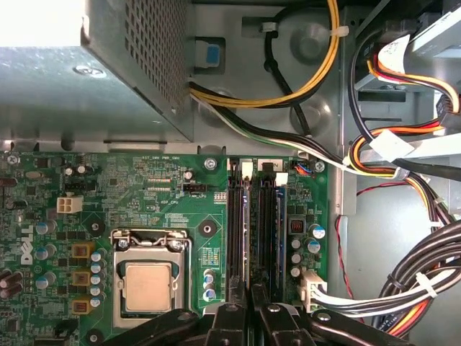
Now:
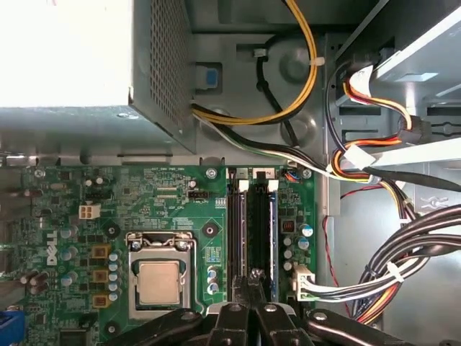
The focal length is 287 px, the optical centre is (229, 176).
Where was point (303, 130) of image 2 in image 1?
[315, 117]
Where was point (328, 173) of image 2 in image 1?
[344, 166]
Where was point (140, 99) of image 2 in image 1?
[104, 43]
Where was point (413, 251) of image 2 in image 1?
[446, 261]
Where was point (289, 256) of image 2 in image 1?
[297, 260]
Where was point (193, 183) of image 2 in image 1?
[189, 174]
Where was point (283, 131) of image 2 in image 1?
[293, 118]
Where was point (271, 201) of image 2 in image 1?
[279, 197]
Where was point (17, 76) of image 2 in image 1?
out of view
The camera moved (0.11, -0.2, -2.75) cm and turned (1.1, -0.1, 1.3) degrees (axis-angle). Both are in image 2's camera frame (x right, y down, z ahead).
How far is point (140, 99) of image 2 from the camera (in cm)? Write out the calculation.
Match in image 1: (104, 43)
Lens distortion: small
Corrected for the turn = (104, 43) rotated by (-1.1, 0.1, -1.3) degrees = (103, 53)
Shift in y = 53 - 99 = -46 px
Pixels from centre = 53 - 176 = -123 px
Depth = (focal length × move down - pixels from centre × move ahead) / shift = (287 × (-0.2) - (-123) × (-2.75)) / (-46) = (-57.4 - 338.25) / (-46) = -395.65 / (-46) = 8.6 cm
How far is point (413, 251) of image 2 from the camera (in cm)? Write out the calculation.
Match in image 1: (446, 261)
Lens distortion: small
Corrected for the turn = (446, 261) rotated by (-1.1, 0.1, -1.3) degrees = (450, 262)
Shift in x = 450 - 413 = 37 px
Pixels from centre = 450 - 229 = 221 px
Depth = (focal length × move right - pixels from centre × move ahead) / shift = (287 × 0.11 - 221 × (-2.75)) / 37 = (31.57 - (-607.75)) / 37 = 639.32 / 37 = 17.3 cm
